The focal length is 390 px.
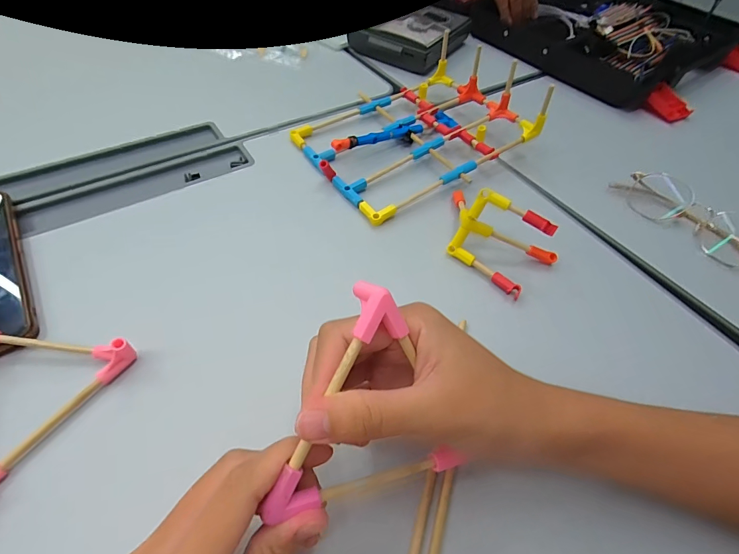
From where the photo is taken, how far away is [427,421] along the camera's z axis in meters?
0.159

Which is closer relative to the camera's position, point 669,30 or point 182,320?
point 182,320

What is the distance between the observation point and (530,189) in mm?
396

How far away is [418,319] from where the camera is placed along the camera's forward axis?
18.0 centimetres

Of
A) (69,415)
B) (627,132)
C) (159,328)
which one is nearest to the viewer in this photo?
(69,415)

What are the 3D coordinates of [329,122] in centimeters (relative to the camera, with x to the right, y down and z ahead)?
(-4.5, -17.4, 43.8)

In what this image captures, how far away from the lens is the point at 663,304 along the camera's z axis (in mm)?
326

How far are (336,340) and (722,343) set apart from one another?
315mm

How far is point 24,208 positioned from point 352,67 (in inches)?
15.90

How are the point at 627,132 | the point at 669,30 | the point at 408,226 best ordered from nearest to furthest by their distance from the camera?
the point at 408,226 → the point at 627,132 → the point at 669,30

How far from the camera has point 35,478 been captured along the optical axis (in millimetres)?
220

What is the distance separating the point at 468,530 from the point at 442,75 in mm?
471

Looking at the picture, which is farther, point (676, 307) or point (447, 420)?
point (676, 307)

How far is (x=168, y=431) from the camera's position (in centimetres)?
25.5

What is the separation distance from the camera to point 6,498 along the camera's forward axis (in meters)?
0.214

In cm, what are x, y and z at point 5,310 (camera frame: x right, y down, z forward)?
(-25.1, 2.3, 27.0)

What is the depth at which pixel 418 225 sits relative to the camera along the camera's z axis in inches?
13.91

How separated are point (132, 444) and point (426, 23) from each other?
60.1cm

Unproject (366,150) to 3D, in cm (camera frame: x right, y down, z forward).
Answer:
(-0.4, -13.7, 42.3)

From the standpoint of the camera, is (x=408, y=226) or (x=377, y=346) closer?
(x=377, y=346)

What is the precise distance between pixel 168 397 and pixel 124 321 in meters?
0.066

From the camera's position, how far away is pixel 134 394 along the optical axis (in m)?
0.252

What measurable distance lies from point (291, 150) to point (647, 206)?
36.7 centimetres
